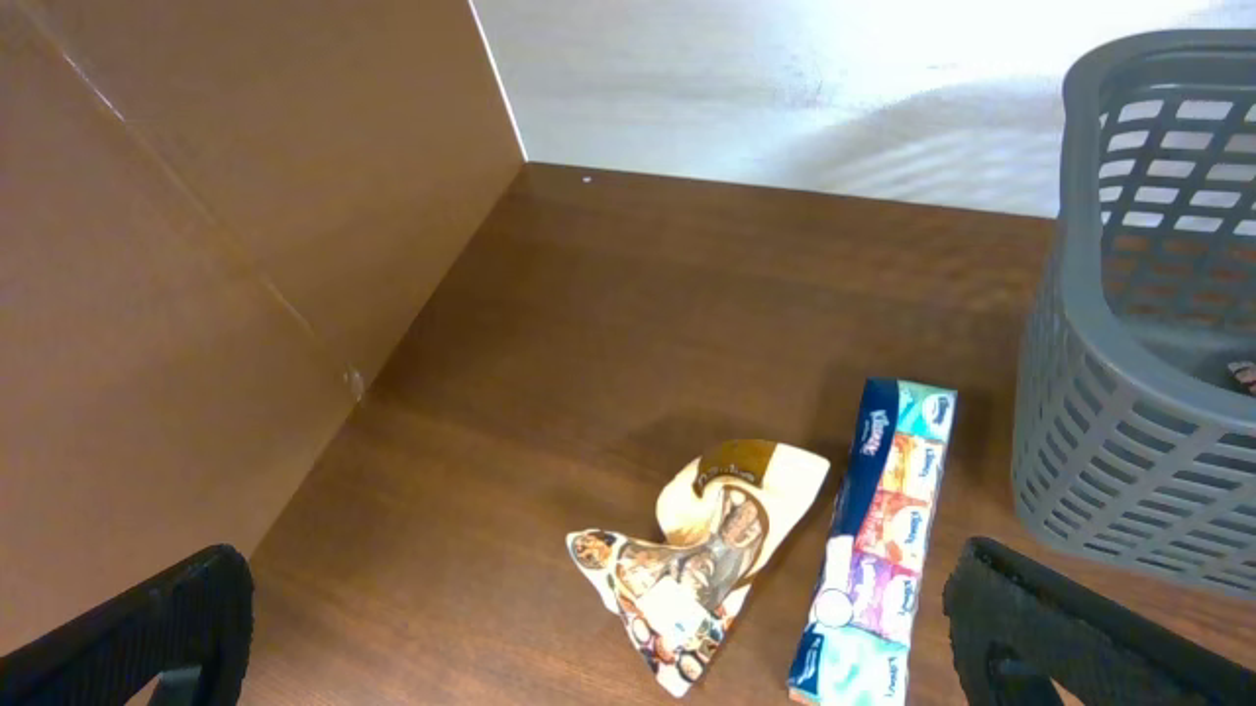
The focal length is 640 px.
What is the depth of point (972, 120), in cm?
64.1
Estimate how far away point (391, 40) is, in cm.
65.6
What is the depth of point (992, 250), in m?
0.679
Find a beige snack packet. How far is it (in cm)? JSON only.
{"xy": [734, 501], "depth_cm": 51.8}
